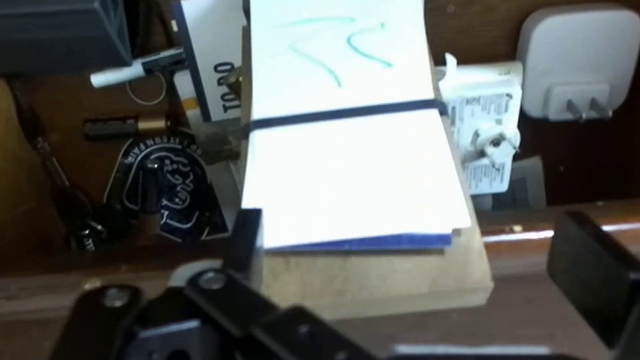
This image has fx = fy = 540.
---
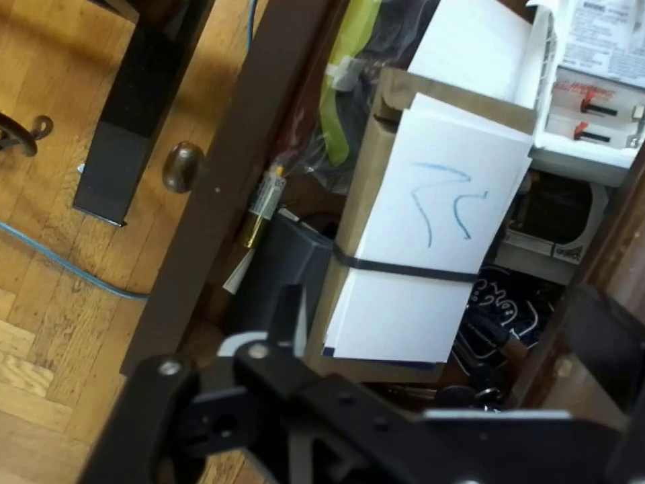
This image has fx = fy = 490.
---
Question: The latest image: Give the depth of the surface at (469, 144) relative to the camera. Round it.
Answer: Approx. 0.23 m.

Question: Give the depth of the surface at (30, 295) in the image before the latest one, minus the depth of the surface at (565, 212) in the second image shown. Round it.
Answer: -0.08 m.

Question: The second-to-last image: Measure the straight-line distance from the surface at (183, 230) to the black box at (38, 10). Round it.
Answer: Approx. 0.16 m.

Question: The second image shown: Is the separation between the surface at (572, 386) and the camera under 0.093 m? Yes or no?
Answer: No.

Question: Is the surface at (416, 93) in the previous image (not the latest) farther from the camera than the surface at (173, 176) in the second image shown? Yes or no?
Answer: No.

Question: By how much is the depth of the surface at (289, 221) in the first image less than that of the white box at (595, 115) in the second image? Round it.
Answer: 0.07 m.

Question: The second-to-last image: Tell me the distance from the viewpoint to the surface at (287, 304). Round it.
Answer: Approx. 0.17 m.

